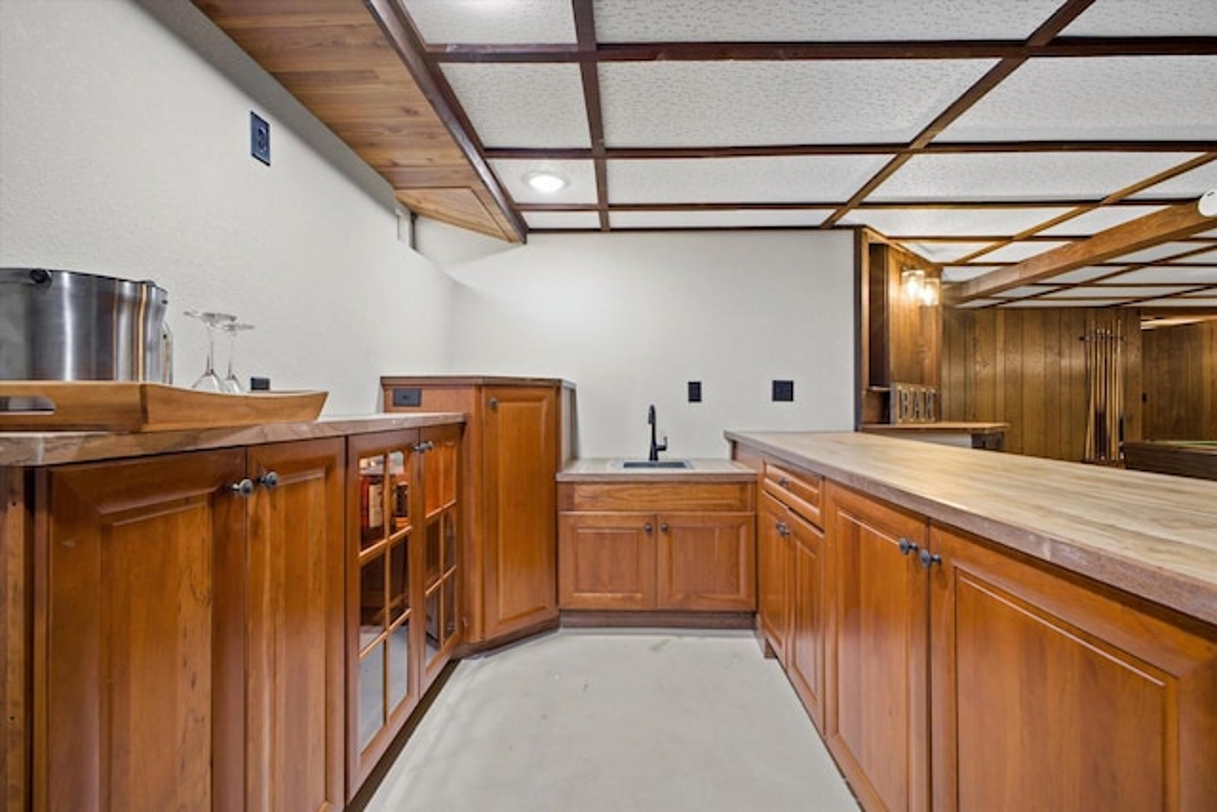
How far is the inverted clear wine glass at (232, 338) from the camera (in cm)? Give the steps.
Edges: (238, 321), (230, 393)
Actual size: about 15.5 cm
Size in the image = sqrt((238 - 230)^2 + (393 - 321)^2) = 72 px
Focal length: about 560 px
Distance = focal length * actual size / size in the image = 560 * 15.5 / 72 = 120.6 cm
